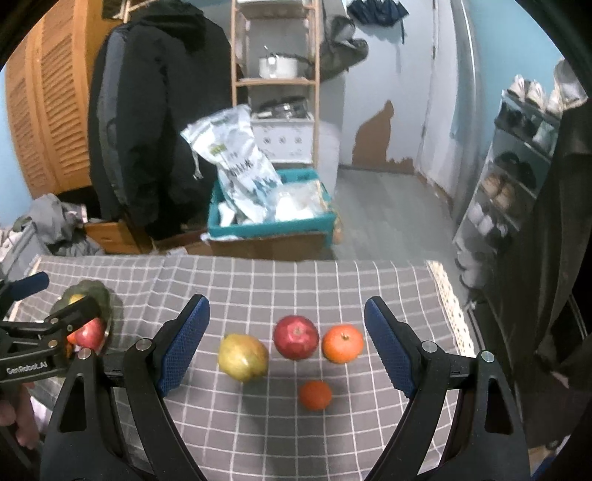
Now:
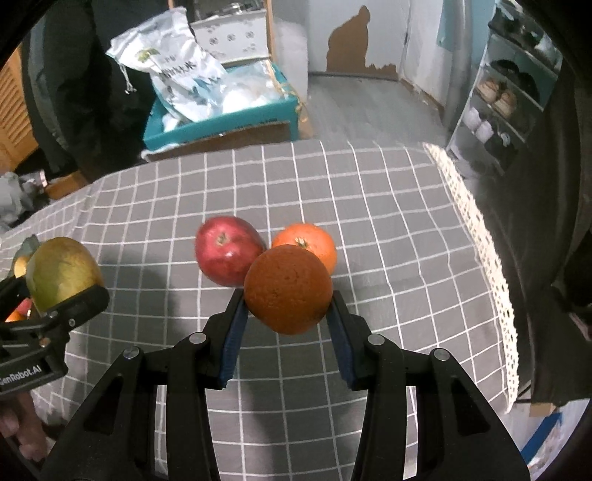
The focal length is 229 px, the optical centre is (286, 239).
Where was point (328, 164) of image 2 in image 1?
[359, 280]
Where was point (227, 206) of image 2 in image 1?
[289, 304]
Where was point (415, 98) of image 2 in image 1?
[428, 191]
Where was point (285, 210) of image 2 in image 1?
[329, 312]
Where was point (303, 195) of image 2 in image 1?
[342, 302]
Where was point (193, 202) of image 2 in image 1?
[264, 298]
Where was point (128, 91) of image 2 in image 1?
[196, 177]
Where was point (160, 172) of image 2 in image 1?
[235, 268]
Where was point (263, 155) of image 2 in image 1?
[316, 270]
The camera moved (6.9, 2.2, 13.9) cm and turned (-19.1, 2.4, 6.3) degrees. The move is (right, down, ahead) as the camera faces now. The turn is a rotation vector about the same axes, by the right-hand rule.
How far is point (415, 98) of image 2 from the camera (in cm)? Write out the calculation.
In image 1: (428, 191)
Lens distortion: too large to triangulate
Estimated depth: about 116.2 cm
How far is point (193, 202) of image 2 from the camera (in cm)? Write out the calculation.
In image 1: (264, 298)
Lens distortion: too large to triangulate
Estimated depth: about 28.4 cm
